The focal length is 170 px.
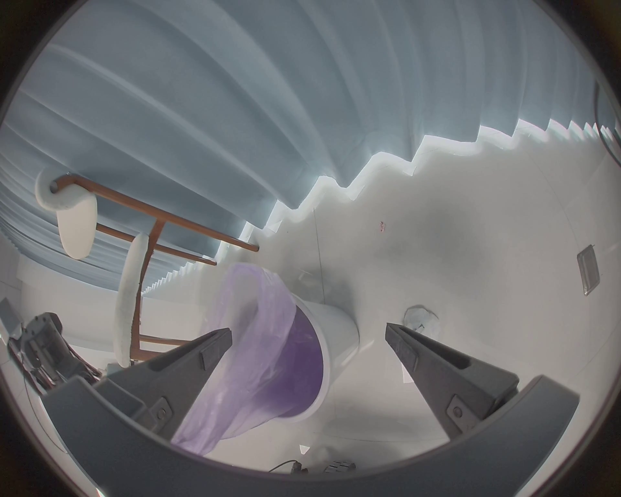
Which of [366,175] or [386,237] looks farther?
[366,175]

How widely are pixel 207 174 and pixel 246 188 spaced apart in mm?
155

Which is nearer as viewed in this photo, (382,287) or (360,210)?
(382,287)

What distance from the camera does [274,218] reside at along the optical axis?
2.460 ft

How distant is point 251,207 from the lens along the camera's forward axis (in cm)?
64.3

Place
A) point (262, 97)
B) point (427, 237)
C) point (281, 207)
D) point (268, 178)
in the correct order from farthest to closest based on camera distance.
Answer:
point (281, 207)
point (268, 178)
point (427, 237)
point (262, 97)

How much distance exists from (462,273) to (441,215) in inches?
6.83

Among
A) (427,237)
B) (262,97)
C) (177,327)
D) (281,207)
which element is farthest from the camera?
(177,327)

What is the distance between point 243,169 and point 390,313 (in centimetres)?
57.7

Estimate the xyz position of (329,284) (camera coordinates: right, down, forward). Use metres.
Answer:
(0.059, 0.109, 0.515)

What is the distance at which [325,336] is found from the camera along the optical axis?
22.8cm

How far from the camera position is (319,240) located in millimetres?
593

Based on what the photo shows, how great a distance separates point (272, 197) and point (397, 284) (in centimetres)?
57.8

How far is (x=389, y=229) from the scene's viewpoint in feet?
1.549

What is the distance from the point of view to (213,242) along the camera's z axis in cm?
79.2

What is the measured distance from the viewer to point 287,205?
24.66 inches

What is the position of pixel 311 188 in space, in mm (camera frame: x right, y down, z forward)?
(6, -245, 649)

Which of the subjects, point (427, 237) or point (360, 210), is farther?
point (360, 210)

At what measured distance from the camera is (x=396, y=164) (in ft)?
1.722

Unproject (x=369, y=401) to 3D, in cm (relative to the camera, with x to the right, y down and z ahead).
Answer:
(15.5, 39.5, 33.2)

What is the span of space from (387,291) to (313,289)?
231 millimetres

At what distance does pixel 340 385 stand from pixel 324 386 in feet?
0.921

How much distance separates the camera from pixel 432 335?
0.308 m
